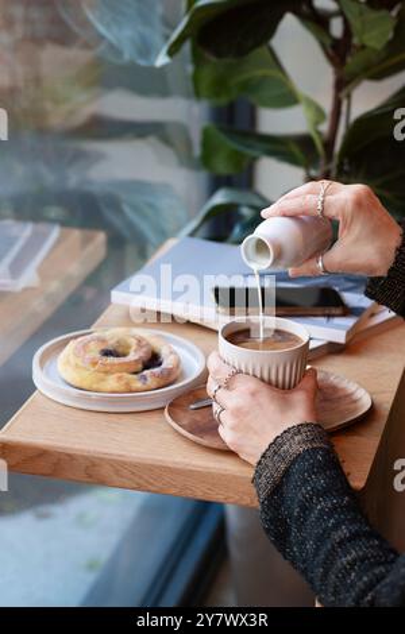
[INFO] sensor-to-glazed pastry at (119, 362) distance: 1.44 m
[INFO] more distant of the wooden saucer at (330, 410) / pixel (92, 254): pixel (92, 254)
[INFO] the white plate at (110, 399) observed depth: 1.41 m
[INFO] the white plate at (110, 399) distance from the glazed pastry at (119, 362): 0.05 m
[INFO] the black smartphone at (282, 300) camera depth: 1.60 m
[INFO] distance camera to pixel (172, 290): 1.62 m
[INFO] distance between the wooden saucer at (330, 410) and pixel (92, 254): 0.49 m
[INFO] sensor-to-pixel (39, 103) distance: 1.71 m
